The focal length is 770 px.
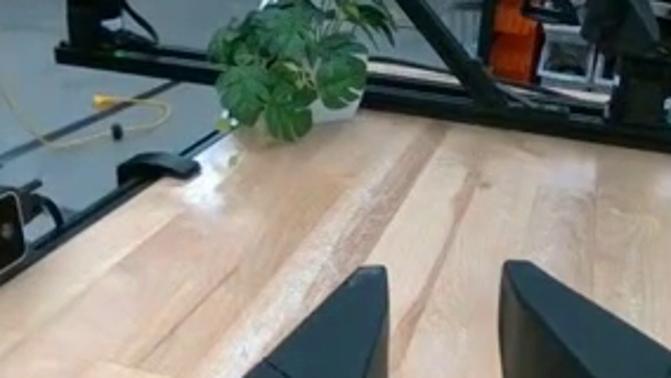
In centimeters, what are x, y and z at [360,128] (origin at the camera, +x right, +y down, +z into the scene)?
(2.6, -6.2, 77.5)

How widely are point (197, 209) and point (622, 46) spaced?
1.113 feet

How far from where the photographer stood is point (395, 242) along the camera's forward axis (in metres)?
0.546

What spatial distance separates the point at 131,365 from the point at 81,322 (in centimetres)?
5.5

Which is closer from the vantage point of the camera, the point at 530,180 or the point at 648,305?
the point at 648,305

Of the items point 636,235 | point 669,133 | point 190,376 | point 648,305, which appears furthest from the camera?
point 669,133

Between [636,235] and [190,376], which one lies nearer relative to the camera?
[190,376]

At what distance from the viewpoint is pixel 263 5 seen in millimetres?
795

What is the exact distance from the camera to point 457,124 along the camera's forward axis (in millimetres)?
802

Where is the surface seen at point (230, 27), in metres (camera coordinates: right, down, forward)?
(-0.108, -0.168, 0.794)

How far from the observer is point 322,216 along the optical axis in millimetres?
581

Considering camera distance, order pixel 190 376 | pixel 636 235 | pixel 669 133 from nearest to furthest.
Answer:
pixel 190 376 → pixel 636 235 → pixel 669 133

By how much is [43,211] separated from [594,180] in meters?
0.449

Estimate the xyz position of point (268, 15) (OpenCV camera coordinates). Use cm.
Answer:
(-6.7, -17.5, 76.6)

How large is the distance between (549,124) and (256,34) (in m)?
0.313

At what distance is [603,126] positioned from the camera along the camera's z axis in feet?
2.479

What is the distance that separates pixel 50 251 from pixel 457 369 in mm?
282

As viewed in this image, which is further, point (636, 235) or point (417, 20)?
point (417, 20)

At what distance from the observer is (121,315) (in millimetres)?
447

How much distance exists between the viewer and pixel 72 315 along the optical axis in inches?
17.52

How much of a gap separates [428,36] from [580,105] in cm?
17.9

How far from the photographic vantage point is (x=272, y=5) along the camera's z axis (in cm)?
77.9

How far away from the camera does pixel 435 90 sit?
852 mm
